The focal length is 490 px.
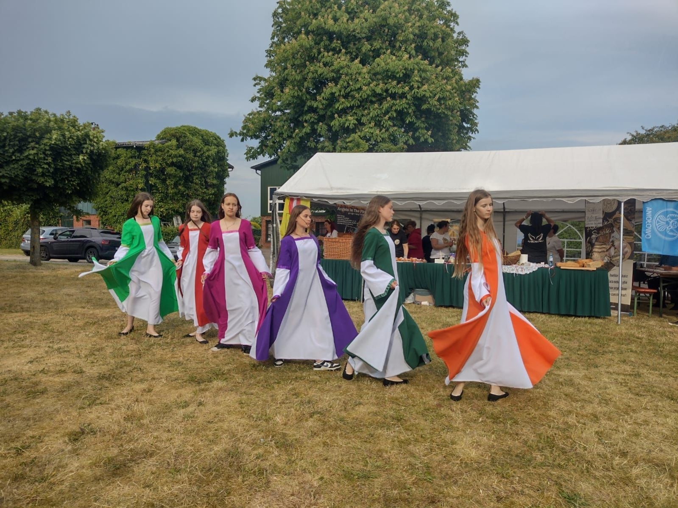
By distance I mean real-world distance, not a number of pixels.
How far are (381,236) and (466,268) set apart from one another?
90cm

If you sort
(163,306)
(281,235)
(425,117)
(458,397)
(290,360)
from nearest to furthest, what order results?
(458,397) → (290,360) → (163,306) → (281,235) → (425,117)

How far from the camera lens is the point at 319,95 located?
18.5 meters

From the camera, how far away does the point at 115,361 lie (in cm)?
518

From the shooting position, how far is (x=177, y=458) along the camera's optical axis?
3.01 meters

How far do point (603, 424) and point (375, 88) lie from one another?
51.6 feet

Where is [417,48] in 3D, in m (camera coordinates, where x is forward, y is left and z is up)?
(19.11, -3.06, 8.01)

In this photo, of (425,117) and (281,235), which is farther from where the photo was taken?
(425,117)

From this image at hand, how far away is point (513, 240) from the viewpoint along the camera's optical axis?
13.6m

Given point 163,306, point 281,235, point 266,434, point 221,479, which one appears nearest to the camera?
point 221,479

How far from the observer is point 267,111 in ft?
65.8

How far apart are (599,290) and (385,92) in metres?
12.0

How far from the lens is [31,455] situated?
303 centimetres

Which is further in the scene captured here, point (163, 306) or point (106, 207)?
point (106, 207)

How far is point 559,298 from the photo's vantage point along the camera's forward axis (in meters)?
8.49

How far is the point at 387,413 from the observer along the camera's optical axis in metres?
3.77

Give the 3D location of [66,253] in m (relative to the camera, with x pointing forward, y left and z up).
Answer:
(20.08, 11.17, 0.03)

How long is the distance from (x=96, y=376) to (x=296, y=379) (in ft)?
6.27

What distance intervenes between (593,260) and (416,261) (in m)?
3.27

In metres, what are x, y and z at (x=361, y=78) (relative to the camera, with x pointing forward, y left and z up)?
(17.75, -0.80, 6.36)

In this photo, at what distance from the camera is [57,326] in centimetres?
700

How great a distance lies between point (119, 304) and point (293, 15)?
16.9 metres

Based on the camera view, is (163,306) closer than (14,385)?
No
